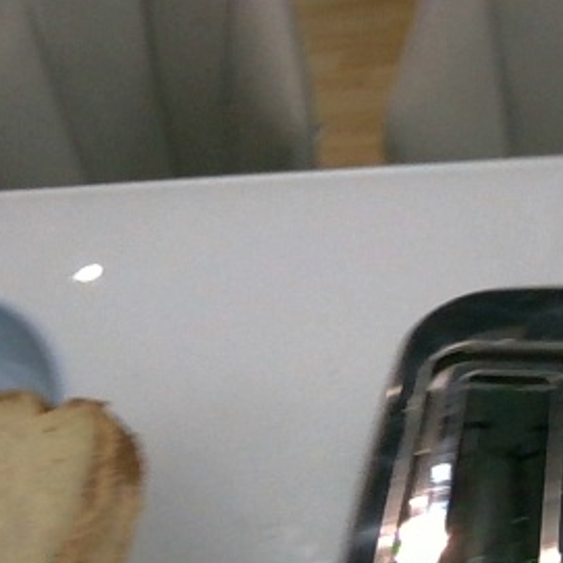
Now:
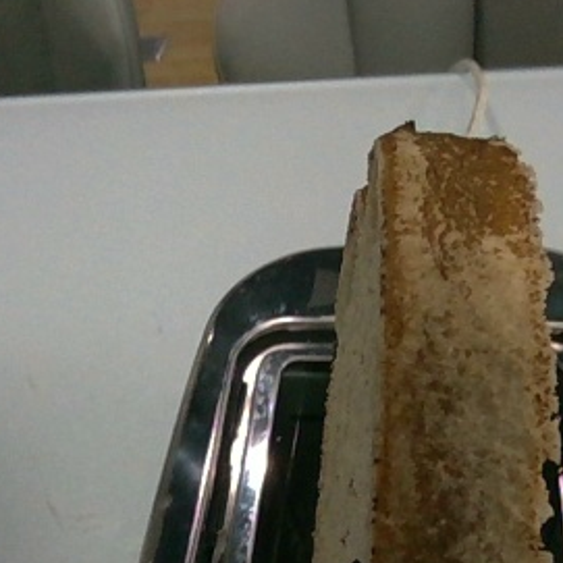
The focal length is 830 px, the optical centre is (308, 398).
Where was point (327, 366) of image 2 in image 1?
[502, 381]
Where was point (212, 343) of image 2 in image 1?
[405, 360]
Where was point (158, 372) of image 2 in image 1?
[334, 409]
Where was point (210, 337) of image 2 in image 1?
[403, 355]
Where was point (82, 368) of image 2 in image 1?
[268, 404]
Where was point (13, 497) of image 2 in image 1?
[209, 509]
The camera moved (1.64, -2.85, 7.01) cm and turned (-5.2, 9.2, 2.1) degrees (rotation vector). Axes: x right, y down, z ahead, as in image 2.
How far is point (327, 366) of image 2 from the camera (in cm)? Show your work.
In image 1: (502, 381)
Lens distortion: small
Corrected for the turn = (502, 381) rotated by (5.2, -9.2, -2.1) degrees = (364, 302)
Disparity in y = 302 - 366 = -64 px
Pixels from centre = 302 - 398 = -96 px
Depth = (focal length × move down - pixels from centre × move ahead) / disparity = (830 × (-2.85) - (-96) × 7.01) / (-64) = (-2365.5 - (-672.96)) / (-64) = -1692.54 / (-64) = 26.4 cm
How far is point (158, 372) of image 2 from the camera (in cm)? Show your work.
In image 1: (334, 409)
Lens distortion: small
Corrected for the turn = (334, 409) rotated by (5.2, -9.2, -2.1) degrees = (199, 335)
Disparity in x = 199 - 158 = 41 px
Pixels from centre = 199 - 308 = -109 px
Depth = (focal length × move right - pixels from centre × move ahead) / disparity = (830 × 1.64 - (-109) × 7.01) / 41 = (1361.2 - (-764.09)) / 41 = 2125.29 / 41 = 51.8 cm
